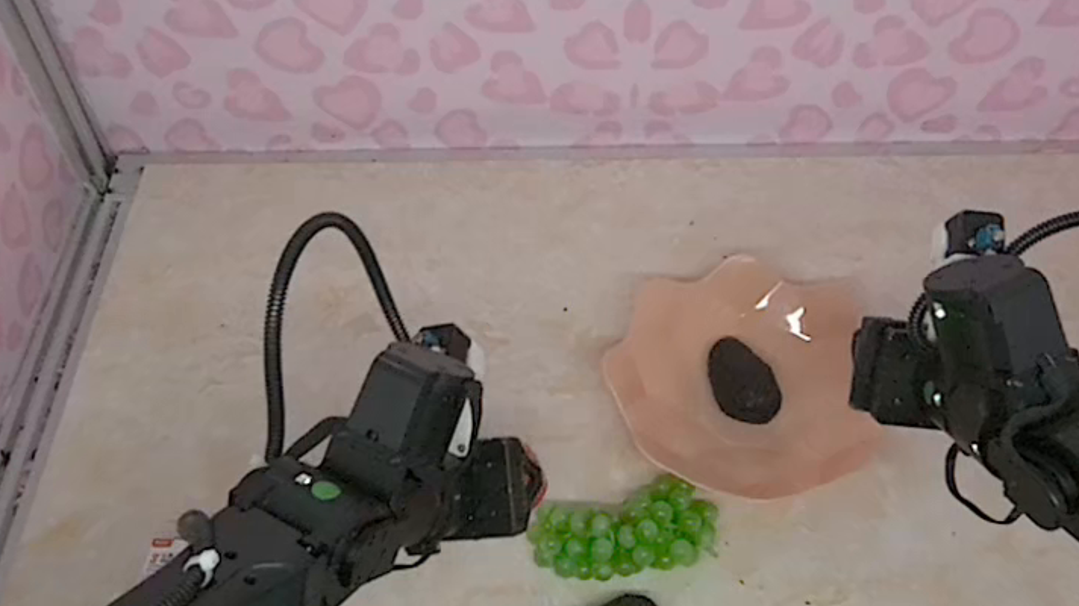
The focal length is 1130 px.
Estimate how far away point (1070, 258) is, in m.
1.151
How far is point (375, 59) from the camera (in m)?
1.173
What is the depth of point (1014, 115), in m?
1.239
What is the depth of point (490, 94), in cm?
121.4
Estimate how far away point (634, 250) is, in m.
1.157
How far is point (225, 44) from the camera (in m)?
1.154
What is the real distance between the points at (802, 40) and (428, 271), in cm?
44.8
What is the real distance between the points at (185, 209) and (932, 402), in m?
0.810
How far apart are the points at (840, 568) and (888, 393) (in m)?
0.245
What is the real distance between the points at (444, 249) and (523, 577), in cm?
36.7
